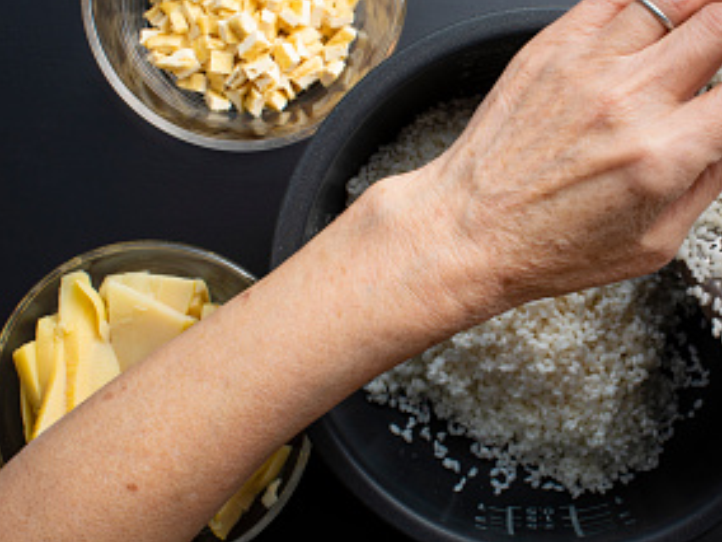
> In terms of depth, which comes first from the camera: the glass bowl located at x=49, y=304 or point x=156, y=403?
Point x=156, y=403.
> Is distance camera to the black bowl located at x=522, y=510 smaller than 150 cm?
Yes.
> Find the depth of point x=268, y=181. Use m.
~0.687 m.
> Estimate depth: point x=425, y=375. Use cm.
~62.2 cm.
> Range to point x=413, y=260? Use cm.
~49.3 cm.
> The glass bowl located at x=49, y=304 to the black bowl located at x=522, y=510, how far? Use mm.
~242 mm.
